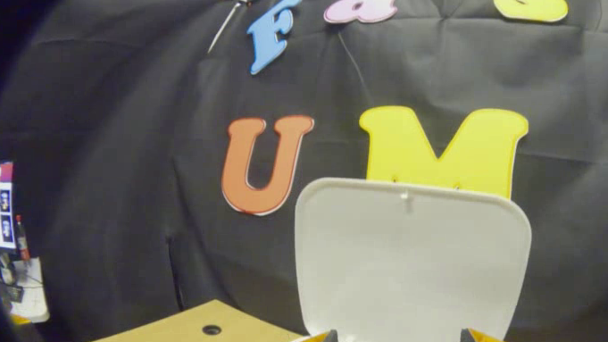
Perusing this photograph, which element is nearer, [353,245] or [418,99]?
[353,245]

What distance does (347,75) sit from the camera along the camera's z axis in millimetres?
681

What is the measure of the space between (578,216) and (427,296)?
0.401 m

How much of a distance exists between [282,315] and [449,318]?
636 mm

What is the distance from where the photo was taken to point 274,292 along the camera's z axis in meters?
0.712

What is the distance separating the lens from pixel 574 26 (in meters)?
0.344

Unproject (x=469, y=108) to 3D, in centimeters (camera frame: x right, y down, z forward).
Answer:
(31.5, -15.4, 48.7)

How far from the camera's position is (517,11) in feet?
1.429

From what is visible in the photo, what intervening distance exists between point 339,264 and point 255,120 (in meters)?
0.685

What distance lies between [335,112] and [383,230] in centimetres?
52.0

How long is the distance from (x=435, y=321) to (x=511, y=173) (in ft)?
1.280

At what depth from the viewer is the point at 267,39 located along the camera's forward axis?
906mm

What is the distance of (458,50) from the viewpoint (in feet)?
1.710

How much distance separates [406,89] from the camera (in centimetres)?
57.8

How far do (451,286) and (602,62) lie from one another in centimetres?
63.0

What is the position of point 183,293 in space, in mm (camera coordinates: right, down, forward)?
(-542, 512, 998)

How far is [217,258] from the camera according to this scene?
2.828 ft

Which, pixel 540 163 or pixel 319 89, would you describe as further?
pixel 319 89

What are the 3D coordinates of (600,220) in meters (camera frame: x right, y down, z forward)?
(0.500, 0.080, 0.283)

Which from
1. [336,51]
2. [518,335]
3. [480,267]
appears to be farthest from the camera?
[336,51]

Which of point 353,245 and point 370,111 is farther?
point 370,111

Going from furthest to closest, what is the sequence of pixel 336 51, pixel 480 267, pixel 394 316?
pixel 336 51 → pixel 394 316 → pixel 480 267

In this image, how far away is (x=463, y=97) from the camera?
1.633 ft
